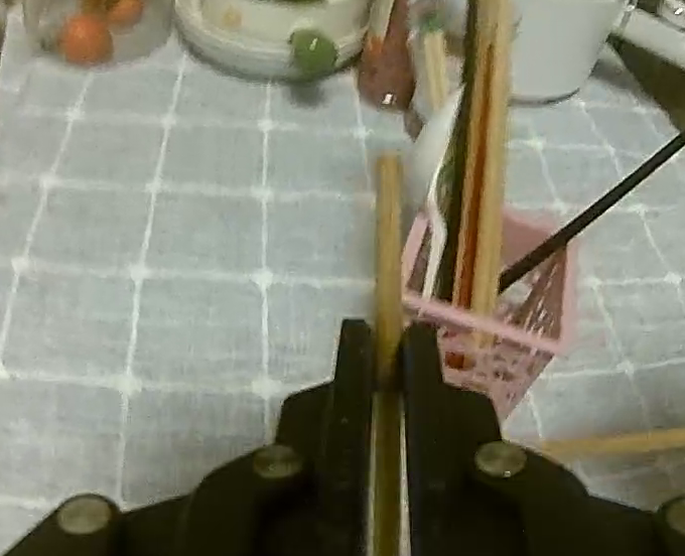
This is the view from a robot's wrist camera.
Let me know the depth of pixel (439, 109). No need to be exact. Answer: I'd estimate 25 centimetres.
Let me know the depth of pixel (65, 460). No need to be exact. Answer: I'd estimate 26 centimetres.
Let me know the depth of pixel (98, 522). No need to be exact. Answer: I'd estimate 7 centimetres.
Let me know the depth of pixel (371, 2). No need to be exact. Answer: I'd estimate 45 centimetres.
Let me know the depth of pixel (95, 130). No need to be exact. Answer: I'd estimate 40 centimetres.
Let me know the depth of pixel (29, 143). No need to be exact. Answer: I'd estimate 38 centimetres.
